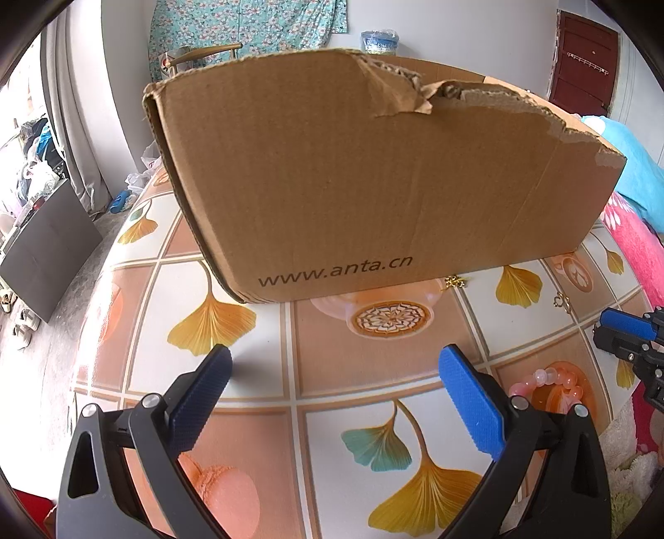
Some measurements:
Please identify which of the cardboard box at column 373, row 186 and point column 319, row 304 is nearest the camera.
The cardboard box at column 373, row 186
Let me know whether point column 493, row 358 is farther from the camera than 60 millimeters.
Yes
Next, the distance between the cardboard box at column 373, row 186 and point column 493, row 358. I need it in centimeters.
About 10.5 centimeters
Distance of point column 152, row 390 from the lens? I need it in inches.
About 3.8 inches
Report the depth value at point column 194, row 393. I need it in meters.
About 0.073 meters
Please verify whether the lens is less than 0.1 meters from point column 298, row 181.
Yes
